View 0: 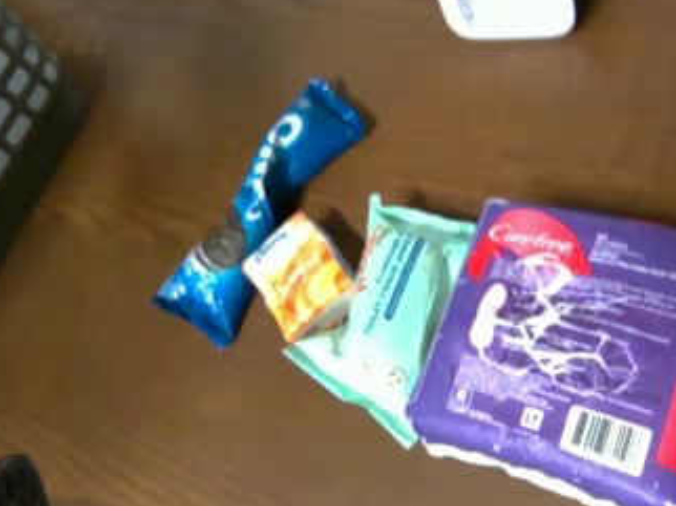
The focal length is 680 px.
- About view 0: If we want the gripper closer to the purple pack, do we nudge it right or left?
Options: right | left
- right
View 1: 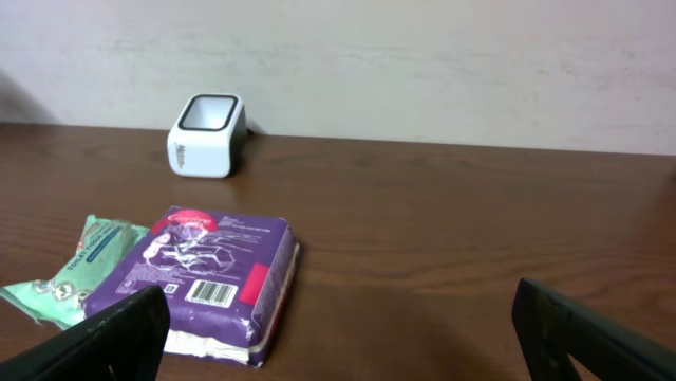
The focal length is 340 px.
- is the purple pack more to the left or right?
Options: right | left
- left
